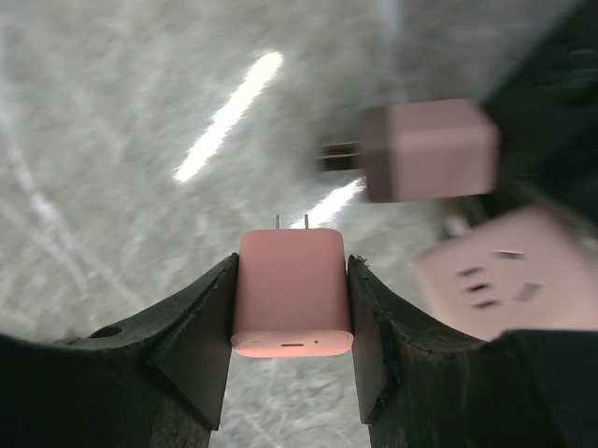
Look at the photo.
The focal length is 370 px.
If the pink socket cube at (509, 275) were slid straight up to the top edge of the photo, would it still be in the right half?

yes

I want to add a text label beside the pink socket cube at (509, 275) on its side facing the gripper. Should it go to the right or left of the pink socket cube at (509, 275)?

left

